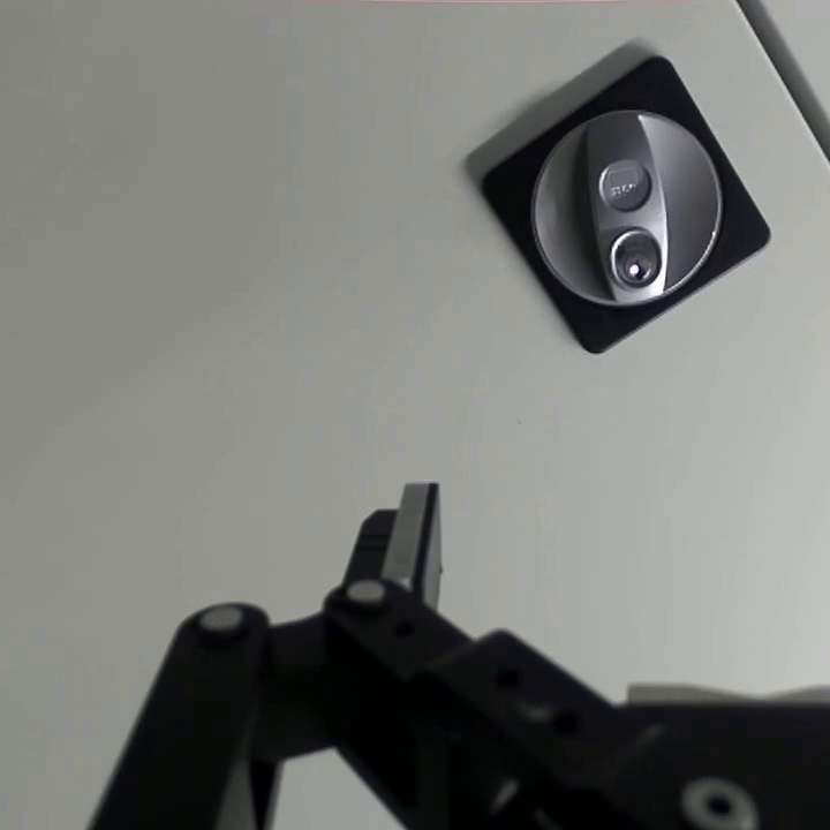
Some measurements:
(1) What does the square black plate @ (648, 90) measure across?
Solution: 9 cm
